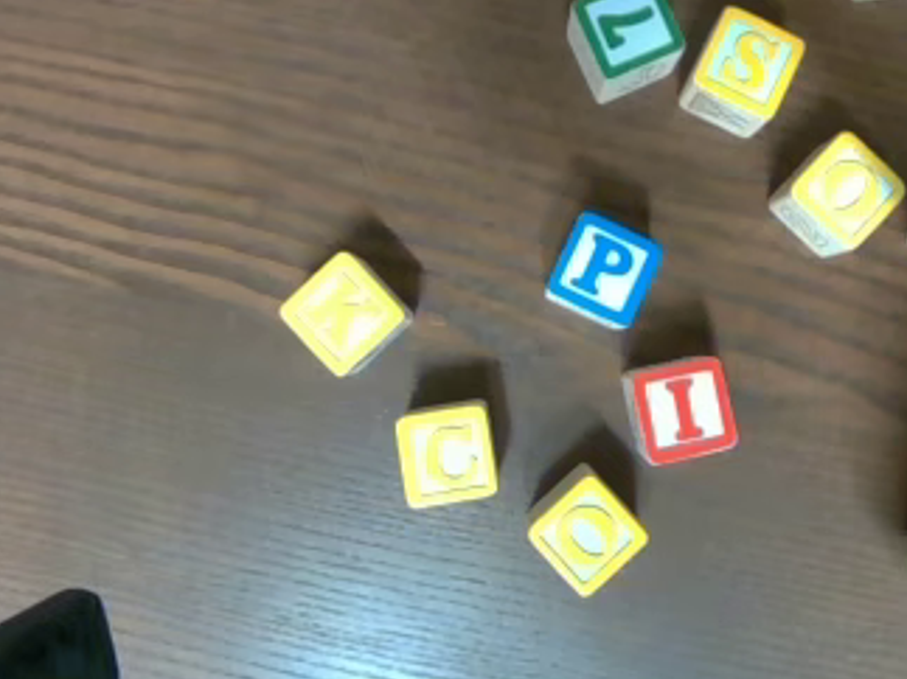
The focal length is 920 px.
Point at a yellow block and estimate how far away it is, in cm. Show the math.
Pixel: (442, 436)
Endpoints: (439, 407), (454, 501)
Apparent size = √((454 - 439)² + (501 - 407)²) = 95 px
True size ≈ 3.1 cm
Depth = focal length × true size / apparent size = 920 × 3.1 / 95 = 30.0 cm
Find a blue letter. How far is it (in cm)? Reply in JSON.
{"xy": [610, 256], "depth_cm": 29.9}
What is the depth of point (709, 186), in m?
0.33
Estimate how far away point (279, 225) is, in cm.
32.6
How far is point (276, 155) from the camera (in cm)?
32.7
